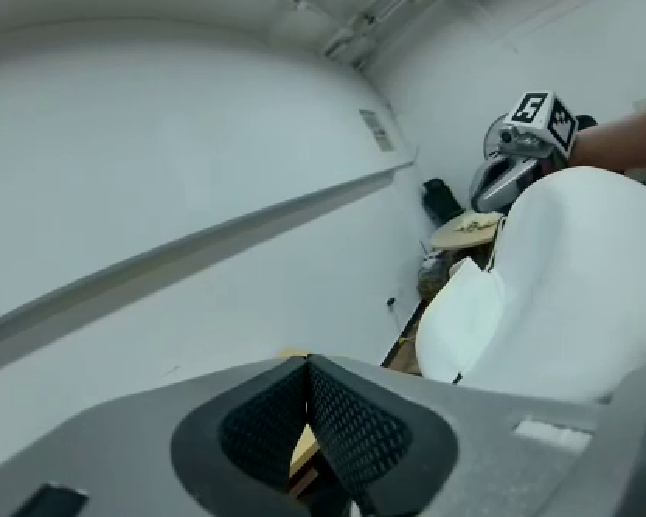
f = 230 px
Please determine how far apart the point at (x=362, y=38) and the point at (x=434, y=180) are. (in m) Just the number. 2.03
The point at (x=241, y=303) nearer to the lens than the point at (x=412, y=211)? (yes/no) yes
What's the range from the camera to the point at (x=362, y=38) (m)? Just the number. 2.10
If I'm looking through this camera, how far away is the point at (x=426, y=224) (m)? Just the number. 2.84
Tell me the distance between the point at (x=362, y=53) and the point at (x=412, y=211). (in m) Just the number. 2.20
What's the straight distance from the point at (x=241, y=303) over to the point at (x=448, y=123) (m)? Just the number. 3.14
